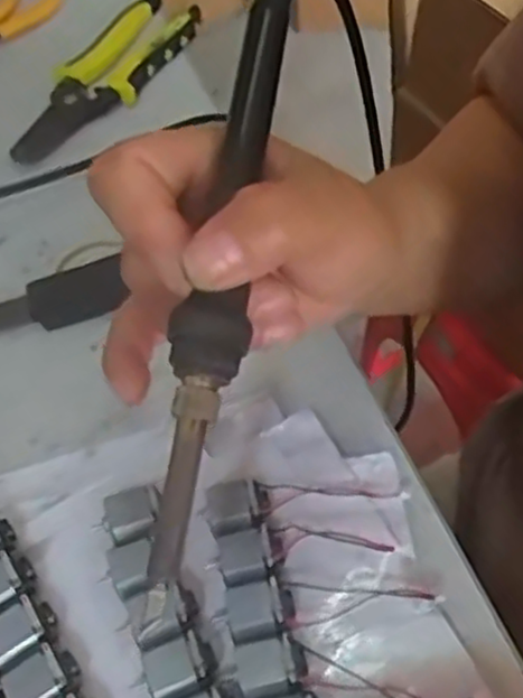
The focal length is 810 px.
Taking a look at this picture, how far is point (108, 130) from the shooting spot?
0.485m

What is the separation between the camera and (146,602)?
282 mm

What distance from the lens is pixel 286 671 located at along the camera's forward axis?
264mm

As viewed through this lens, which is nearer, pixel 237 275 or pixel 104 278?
pixel 237 275

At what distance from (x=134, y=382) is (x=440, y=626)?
136mm

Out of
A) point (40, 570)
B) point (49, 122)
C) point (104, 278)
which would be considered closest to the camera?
point (40, 570)

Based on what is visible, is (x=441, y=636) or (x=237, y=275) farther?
(x=441, y=636)

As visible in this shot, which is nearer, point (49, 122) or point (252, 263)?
point (252, 263)

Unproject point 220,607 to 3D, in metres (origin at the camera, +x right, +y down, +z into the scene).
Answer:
(-0.014, 0.091, 0.289)

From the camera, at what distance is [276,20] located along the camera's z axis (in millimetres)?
248

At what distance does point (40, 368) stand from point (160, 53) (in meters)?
0.231

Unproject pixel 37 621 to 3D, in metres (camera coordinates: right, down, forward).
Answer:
(-0.076, 0.093, 0.282)

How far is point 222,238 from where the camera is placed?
214mm

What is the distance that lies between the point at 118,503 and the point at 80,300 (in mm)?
114

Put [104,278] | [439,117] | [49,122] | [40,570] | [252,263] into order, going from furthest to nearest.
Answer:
[439,117]
[49,122]
[104,278]
[40,570]
[252,263]

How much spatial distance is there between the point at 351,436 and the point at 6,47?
14.52 inches

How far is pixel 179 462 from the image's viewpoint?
0.723 feet

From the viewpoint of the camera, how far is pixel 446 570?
0.975 feet

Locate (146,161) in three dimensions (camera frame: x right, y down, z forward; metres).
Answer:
(-0.033, -0.053, 0.232)

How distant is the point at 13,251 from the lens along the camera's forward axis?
0.419 metres

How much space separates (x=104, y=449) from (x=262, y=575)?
0.305ft

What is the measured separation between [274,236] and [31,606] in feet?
0.524

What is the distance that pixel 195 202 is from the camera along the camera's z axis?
24.2cm
